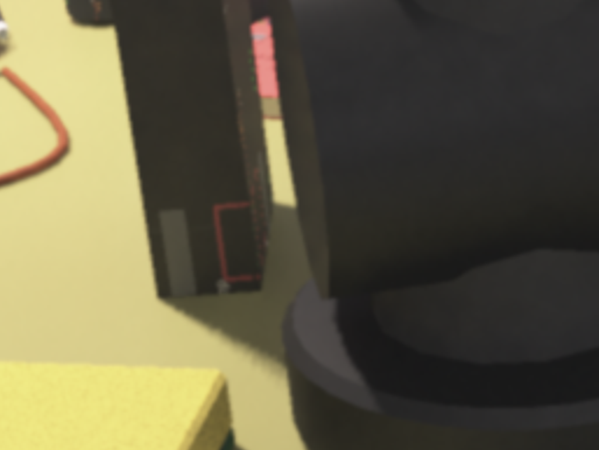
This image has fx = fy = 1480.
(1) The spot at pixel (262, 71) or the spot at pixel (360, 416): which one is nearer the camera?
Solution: the spot at pixel (360, 416)
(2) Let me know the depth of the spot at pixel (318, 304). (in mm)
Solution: 467mm
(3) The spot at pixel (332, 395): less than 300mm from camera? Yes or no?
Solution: no
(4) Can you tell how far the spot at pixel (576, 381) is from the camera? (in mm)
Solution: 410mm
